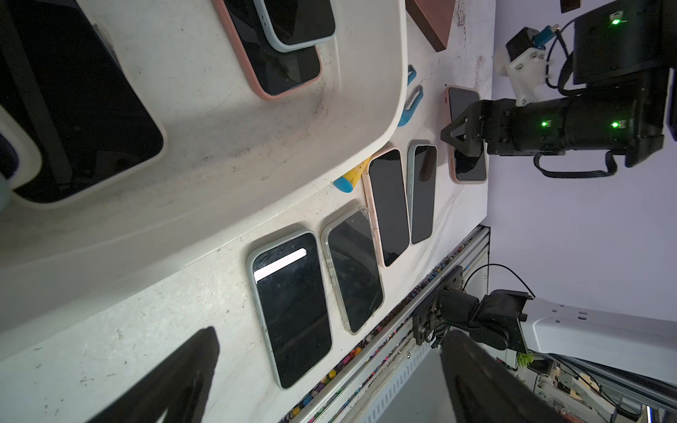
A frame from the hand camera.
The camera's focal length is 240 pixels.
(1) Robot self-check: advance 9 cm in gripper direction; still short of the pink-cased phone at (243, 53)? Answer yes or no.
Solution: yes
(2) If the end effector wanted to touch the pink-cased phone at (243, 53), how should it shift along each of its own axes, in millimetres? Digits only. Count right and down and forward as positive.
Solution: -69, -105, 152
